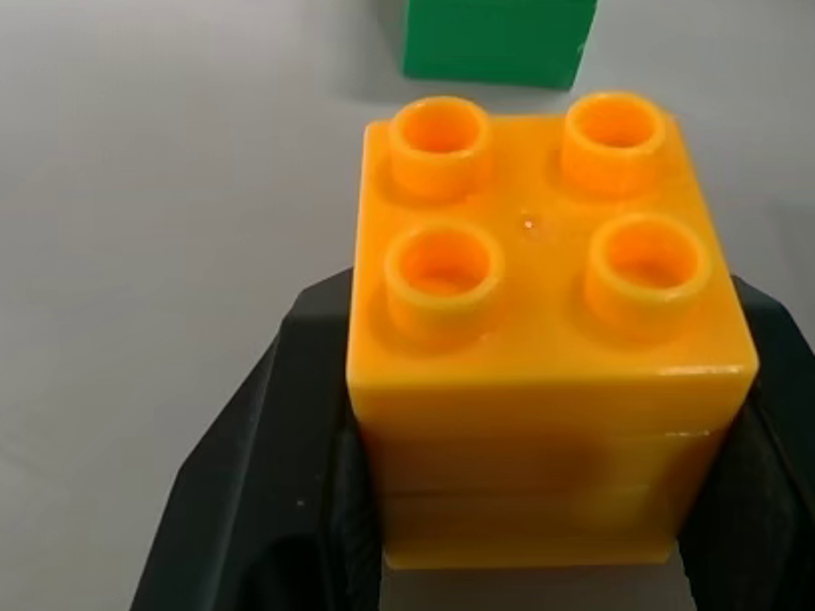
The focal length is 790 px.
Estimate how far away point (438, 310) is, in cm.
6.2
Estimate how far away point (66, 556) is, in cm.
7.8
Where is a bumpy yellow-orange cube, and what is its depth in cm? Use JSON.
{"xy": [554, 356], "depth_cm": 6.4}
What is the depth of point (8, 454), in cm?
8.6
